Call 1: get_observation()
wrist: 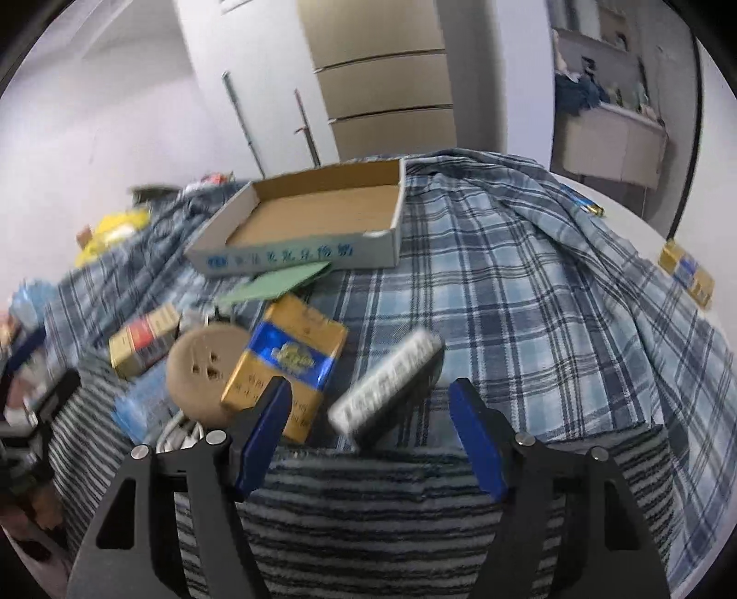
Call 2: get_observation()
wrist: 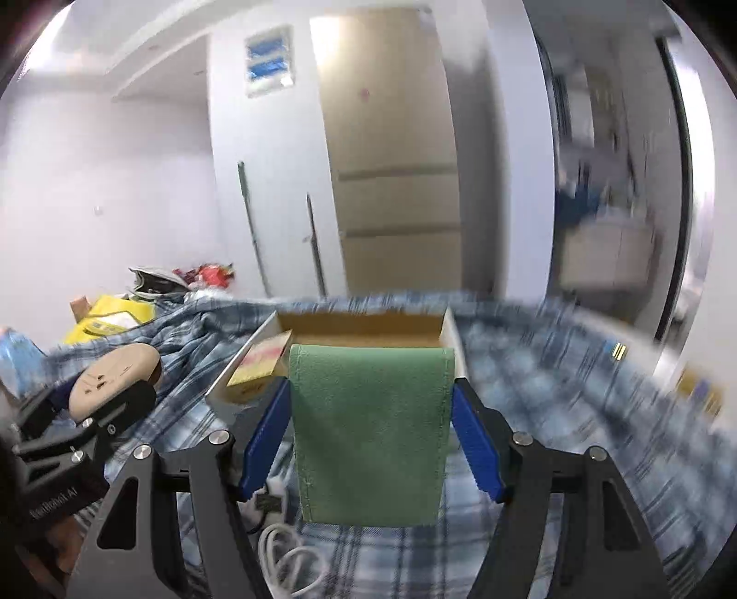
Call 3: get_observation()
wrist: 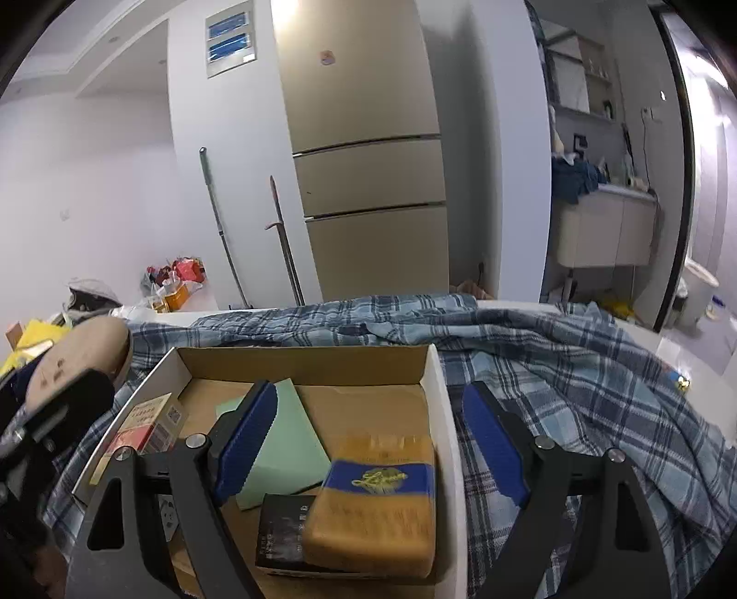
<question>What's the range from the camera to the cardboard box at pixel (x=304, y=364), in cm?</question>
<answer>About 21.9 cm</answer>
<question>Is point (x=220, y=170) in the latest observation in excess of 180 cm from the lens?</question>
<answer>No</answer>
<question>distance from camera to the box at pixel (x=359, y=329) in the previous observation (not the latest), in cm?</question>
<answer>About 38.1 cm</answer>
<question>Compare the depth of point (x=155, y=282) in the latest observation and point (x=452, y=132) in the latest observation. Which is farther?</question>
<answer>Point (x=155, y=282) in the latest observation</answer>
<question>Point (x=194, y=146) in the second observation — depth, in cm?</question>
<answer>About 258.0 cm</answer>
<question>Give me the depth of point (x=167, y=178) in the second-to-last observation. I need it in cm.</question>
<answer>About 231.1 cm</answer>
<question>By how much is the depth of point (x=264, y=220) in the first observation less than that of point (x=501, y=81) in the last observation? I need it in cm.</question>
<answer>36.1 cm</answer>
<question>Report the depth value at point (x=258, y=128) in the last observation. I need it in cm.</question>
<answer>About 122.7 cm</answer>
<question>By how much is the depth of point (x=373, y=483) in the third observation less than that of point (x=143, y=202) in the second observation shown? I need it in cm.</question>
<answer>194.7 cm</answer>
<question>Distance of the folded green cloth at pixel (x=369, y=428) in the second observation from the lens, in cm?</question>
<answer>About 11.1 cm</answer>
